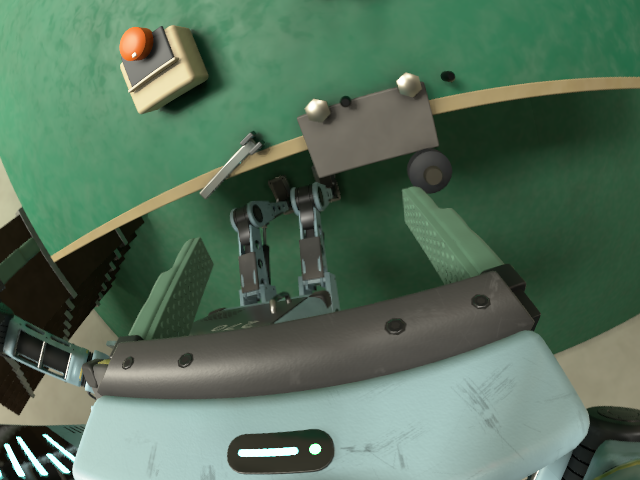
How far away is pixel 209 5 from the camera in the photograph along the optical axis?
311mm

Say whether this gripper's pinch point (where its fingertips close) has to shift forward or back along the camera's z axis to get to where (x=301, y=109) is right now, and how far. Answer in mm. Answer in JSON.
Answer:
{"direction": "forward", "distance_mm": 243}

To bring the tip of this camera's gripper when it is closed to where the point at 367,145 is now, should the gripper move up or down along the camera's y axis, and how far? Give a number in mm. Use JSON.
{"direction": "up", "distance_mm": 131}

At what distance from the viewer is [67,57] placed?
1.117ft

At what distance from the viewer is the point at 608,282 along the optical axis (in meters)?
1.46

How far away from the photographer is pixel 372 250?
1.52 meters

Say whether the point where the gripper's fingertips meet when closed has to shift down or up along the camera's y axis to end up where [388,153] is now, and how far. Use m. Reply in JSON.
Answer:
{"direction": "up", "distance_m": 0.120}

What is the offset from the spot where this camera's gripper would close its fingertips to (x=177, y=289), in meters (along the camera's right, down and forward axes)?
(-0.053, 0.028, -0.037)

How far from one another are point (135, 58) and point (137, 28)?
45 millimetres

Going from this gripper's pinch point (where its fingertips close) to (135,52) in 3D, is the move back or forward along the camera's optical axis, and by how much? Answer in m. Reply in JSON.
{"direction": "forward", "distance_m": 0.129}

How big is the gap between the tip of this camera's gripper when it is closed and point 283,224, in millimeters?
1351

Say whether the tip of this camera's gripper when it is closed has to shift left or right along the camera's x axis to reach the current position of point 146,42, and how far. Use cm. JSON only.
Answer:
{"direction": "left", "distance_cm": 23.0}

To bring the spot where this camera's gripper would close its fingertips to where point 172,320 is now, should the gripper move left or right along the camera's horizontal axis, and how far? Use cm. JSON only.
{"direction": "left", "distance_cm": 5.1}

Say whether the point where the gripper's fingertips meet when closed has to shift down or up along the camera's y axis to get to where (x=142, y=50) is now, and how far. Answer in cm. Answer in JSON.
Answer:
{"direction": "up", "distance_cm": 25.6}

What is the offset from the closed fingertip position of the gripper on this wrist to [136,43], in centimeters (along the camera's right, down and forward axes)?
(-24.2, -26.4, 12.1)

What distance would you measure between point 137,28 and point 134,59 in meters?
0.05

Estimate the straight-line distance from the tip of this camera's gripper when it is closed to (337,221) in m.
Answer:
1.30

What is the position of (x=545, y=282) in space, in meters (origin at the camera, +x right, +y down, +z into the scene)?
(1.524, 0.287, 1.517)

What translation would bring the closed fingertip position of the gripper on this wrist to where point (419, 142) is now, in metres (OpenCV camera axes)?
(0.154, -0.136, 0.233)

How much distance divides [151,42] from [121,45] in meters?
0.05
